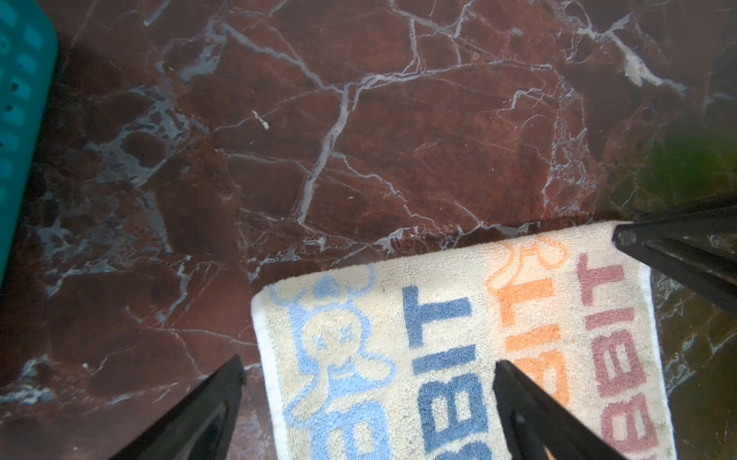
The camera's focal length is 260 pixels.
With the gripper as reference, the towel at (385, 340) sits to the right.
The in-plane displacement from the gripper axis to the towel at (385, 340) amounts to 12 millimeters right and 32 millimeters down.
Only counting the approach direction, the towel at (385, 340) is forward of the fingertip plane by 44 millimeters.
